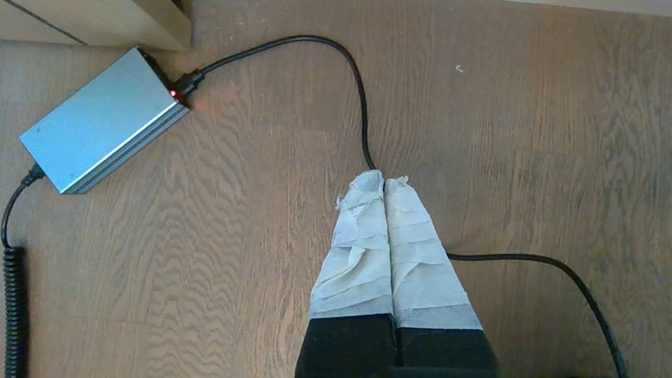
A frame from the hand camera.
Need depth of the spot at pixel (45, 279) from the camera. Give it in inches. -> The camera is 24.6 inches from the spot at pixel (45, 279).
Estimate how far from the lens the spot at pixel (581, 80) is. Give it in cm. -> The depth is 60.7 centimeters.
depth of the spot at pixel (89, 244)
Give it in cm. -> The camera is 62.3 centimeters from the spot at pixel (89, 244).
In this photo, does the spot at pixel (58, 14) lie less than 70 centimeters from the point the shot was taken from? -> yes
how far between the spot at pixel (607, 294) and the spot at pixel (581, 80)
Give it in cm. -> Approximately 34.0 centimeters.
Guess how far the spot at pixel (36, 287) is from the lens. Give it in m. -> Roughly 0.625 meters from the viewpoint.
